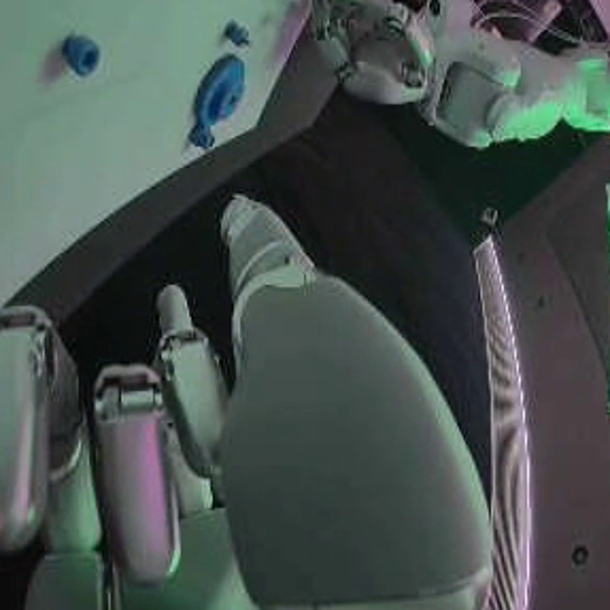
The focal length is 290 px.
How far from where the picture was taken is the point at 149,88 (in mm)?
156

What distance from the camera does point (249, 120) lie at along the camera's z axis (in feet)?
1.200

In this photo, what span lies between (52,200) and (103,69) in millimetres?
73

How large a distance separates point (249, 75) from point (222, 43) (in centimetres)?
8.7

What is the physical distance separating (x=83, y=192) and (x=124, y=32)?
3.71 inches

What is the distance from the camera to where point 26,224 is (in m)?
0.117

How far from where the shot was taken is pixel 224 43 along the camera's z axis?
0.196m

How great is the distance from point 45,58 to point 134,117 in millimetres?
90

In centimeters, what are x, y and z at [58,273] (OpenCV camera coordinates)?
(-20.2, -2.6, 18.1)

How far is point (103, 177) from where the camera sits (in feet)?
0.548

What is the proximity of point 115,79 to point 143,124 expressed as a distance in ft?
0.170

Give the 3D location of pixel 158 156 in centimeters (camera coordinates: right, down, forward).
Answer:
(-12.6, -10.9, 22.2)

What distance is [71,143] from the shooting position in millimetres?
121

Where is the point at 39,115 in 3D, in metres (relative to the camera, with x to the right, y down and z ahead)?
(-0.122, -0.078, 0.089)

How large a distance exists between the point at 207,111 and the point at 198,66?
0.147 feet

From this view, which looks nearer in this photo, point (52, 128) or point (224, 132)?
point (52, 128)

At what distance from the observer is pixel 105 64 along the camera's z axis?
11.0cm

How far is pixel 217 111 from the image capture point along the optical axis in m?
0.237

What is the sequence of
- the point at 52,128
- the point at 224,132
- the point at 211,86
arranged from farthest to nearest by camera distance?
1. the point at 224,132
2. the point at 211,86
3. the point at 52,128

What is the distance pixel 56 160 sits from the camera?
11.6 centimetres

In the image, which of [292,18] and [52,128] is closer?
[52,128]

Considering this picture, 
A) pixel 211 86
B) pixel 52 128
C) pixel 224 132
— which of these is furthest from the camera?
pixel 224 132
